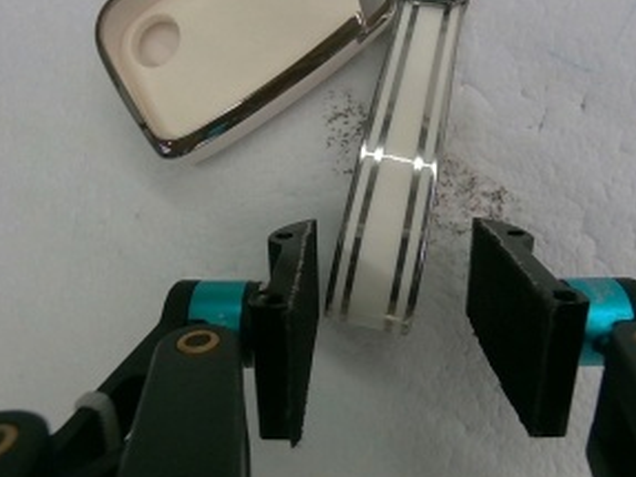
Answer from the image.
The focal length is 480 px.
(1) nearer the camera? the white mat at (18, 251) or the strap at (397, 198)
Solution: The strap
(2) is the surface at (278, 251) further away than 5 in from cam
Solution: Nope
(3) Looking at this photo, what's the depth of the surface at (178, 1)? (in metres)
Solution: About 0.12 m
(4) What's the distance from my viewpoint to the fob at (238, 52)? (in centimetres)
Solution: About 12 cm
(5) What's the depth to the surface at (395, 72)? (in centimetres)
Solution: About 11 cm
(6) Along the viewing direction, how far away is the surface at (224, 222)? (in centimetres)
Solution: About 12 cm
